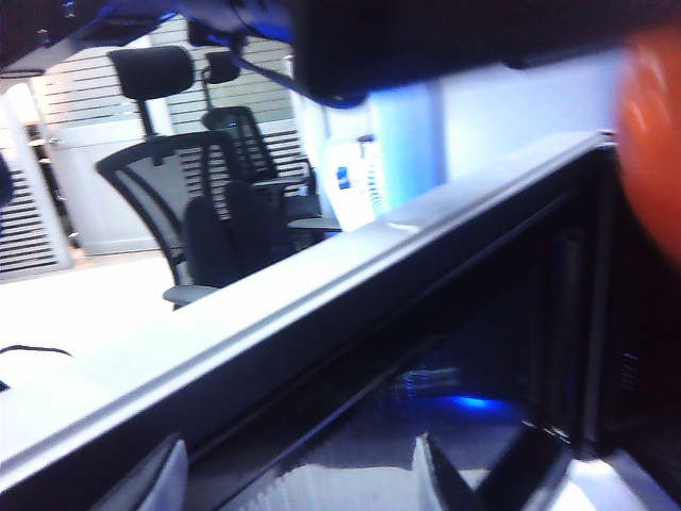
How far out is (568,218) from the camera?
0.295 metres

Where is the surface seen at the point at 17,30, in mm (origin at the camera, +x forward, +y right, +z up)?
(224, -153, 104)

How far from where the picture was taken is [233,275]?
139.4cm

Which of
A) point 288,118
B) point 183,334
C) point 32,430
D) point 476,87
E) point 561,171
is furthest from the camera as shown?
point 288,118

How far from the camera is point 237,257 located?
4.715ft

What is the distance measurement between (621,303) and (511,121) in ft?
0.735

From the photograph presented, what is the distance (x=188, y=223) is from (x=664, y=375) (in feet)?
3.760

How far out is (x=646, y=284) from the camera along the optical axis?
1.026 feet

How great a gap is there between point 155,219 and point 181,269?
0.164 m

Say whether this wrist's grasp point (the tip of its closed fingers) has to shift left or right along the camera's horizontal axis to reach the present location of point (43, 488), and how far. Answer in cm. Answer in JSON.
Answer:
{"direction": "left", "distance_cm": 4.9}

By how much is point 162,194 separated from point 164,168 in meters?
0.085

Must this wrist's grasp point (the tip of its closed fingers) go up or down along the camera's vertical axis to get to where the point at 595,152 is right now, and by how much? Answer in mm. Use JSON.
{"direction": "up", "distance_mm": 94}

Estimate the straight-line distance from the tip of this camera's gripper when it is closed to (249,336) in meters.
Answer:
0.041

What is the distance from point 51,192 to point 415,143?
3321mm

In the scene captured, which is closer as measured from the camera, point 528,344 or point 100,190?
point 528,344

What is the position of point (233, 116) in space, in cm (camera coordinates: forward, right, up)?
(219.9, -51.2, 62.2)

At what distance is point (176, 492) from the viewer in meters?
0.093

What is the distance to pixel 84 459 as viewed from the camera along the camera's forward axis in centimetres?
9.8

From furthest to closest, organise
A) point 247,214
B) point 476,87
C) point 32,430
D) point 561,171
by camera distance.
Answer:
point 247,214 > point 476,87 > point 561,171 > point 32,430

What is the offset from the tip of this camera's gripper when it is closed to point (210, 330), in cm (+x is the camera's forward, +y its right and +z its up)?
(3.8, -2.9, 1.6)

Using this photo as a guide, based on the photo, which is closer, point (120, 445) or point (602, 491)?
point (120, 445)

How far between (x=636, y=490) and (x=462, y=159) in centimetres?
30.0

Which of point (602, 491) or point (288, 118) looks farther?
point (288, 118)

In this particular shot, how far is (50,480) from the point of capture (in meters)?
0.093

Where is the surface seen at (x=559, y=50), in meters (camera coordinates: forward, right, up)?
(0.089, 0.039, 0.037)

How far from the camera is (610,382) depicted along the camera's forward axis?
33.8 cm

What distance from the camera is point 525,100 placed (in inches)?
18.35
